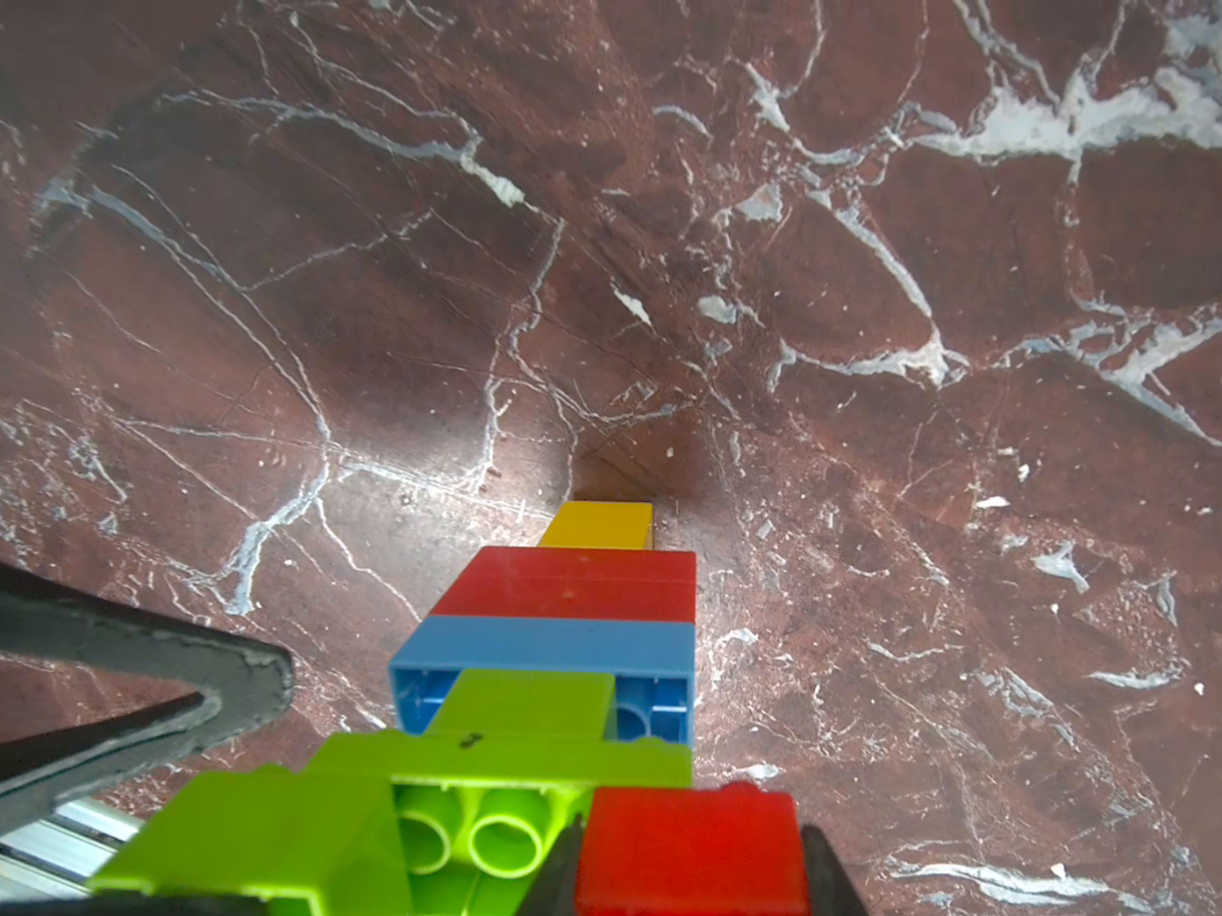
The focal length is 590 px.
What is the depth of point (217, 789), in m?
0.09
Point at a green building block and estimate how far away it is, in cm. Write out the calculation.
Location: (498, 699)
Edge pixels: (445, 701), (612, 706)
Span in pixels = sqrt((612 - 445)**2 + (706 - 701)**2) = 167 px
Actual span ~ 3.2 cm
Distance from the camera = focal length * actual span / span in pixels = 590 * 3.2 / 167 = 11.3 cm
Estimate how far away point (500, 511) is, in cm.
21.8
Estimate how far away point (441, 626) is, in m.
0.14
